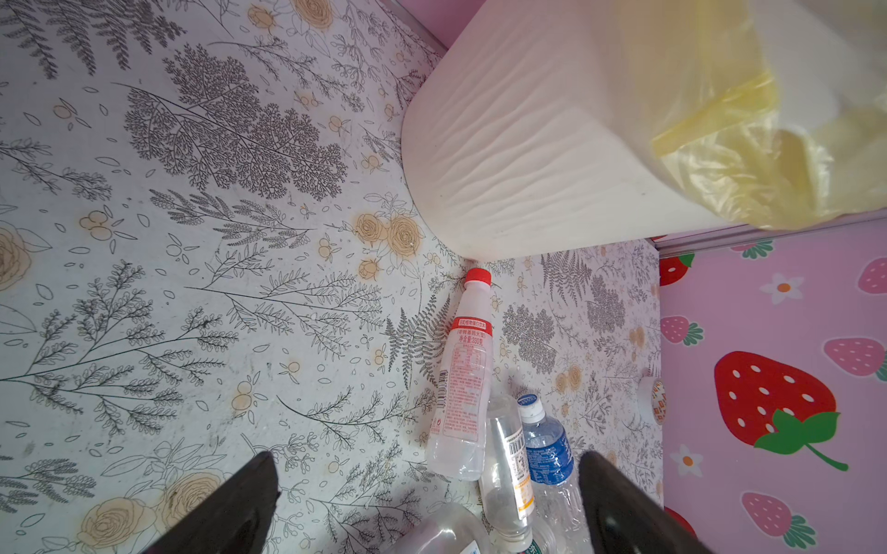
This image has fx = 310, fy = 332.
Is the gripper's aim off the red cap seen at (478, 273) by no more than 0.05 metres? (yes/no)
no
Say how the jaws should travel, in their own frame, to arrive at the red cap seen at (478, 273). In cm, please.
6.0 centimetres to the right, 5.8 centimetres down, 27.1 centimetres forward
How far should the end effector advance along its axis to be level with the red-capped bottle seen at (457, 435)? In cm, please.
13.8 centimetres
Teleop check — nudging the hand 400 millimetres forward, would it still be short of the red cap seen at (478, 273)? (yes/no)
no
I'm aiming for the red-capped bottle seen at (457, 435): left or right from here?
right
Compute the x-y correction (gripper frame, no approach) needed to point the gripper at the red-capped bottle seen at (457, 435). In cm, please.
2.7 centimetres to the right, 15.0 centimetres down
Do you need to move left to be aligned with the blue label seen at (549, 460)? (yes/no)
no
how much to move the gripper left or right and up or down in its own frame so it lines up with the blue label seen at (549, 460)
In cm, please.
14.2 centimetres to the right, 24.0 centimetres down
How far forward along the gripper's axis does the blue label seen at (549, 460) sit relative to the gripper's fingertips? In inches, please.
7.0 inches
